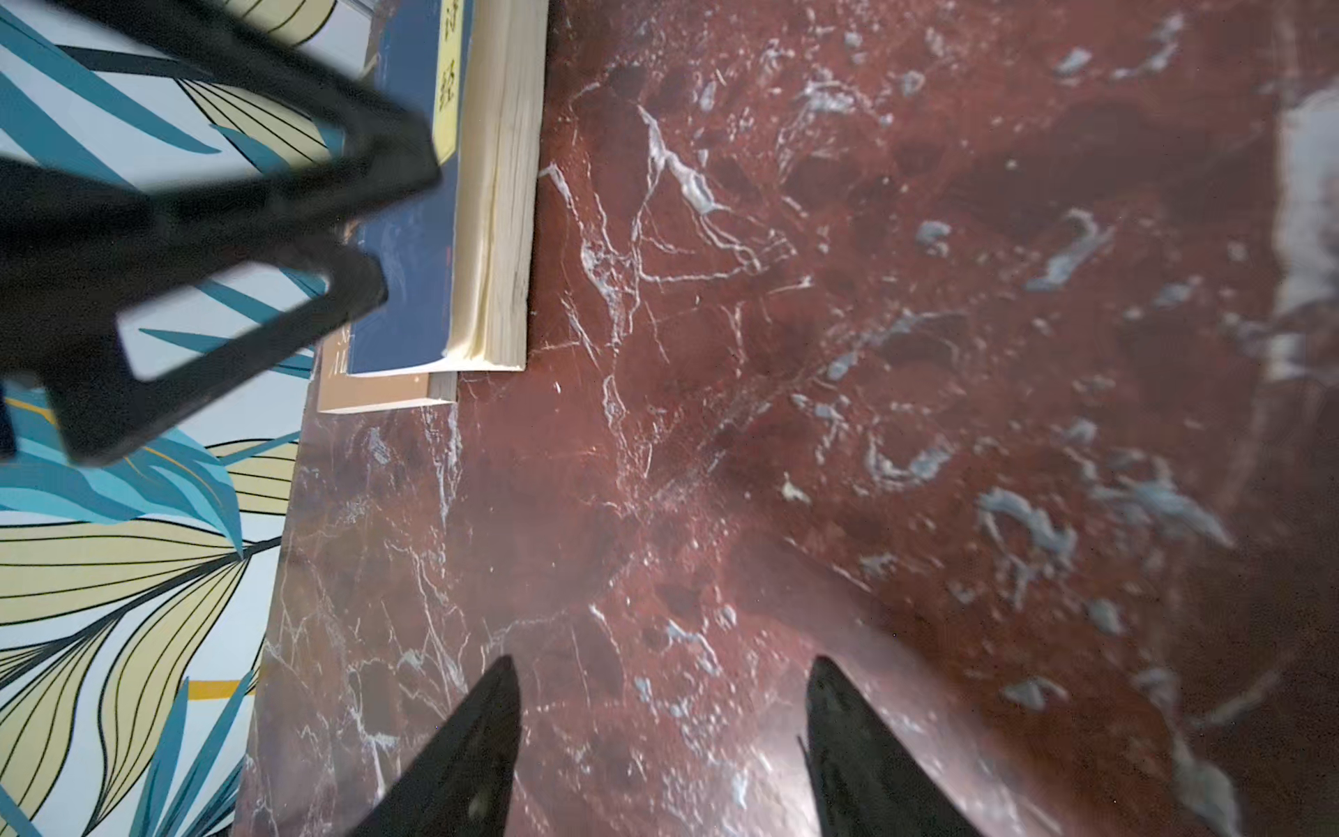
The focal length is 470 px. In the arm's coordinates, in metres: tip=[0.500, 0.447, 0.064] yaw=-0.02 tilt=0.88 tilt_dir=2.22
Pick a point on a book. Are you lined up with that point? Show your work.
Book: pixel (457, 50)
Spot straight below the gripper: (753, 635)
Offset right in the picture ≈ -0.104 m
Offset up in the picture ≈ 0.203 m
Picture right, in the arm's axes = (cos(yaw), sin(yaw)) = (cos(-0.02), sin(-0.02)) = (1.000, -0.020)
Picture up, in the arm's axes = (-sin(yaw), cos(yaw)) = (0.020, 1.000)
Move = offset right · picture right + offset up · picture up = -0.104 · (1.000, -0.020) + 0.203 · (0.020, 1.000) = (-0.100, 0.205) m
Target = tip + move = (0.500, 0.447) + (-0.100, 0.205) = (0.400, 0.652) m
Length of the move = √((-0.100)² + 0.205²) = 0.228 m
Lined up (within 0.02 m)? 0.228 ≥ 0.02, so no
